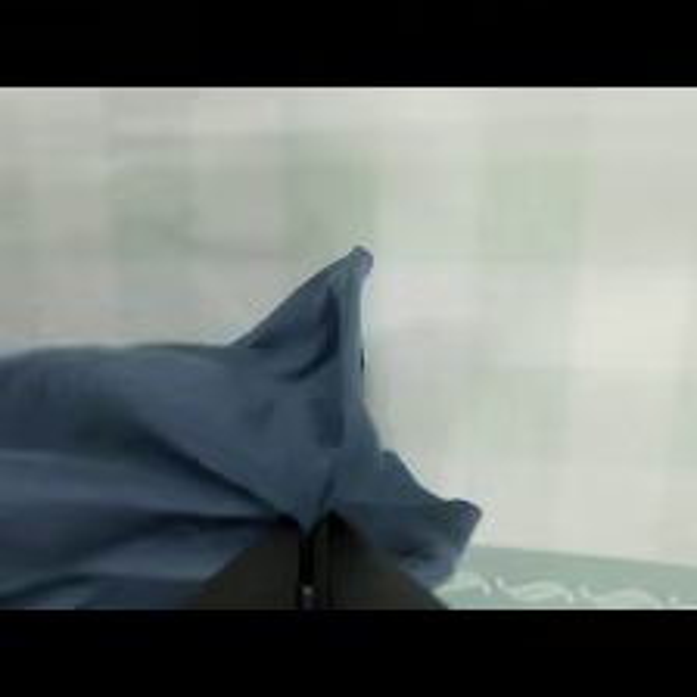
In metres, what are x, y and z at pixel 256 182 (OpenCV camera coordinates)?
(-0.020, -0.087, 0.303)

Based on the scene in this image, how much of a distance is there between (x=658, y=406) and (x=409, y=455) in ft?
0.34

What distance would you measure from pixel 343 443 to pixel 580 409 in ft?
0.33

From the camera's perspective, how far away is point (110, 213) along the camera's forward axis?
32.1 cm

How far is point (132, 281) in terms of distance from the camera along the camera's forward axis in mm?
327

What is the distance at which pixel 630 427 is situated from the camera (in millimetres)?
295

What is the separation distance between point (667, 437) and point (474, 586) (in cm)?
10.7

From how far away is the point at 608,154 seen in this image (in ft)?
0.89

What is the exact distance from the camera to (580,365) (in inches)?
11.54

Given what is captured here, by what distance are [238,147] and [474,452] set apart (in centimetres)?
16.6

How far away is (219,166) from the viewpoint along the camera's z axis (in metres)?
0.30

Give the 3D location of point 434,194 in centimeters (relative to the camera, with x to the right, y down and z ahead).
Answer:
(5.3, -7.8, 28.9)

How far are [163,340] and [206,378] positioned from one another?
33 mm

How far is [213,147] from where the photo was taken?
0.997 ft

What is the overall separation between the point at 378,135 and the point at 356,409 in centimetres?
11.4

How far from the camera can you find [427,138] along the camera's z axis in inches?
11.18

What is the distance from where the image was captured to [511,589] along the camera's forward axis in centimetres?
32.6

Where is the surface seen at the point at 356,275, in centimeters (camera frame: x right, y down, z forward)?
(2.3, -4.7, 30.0)
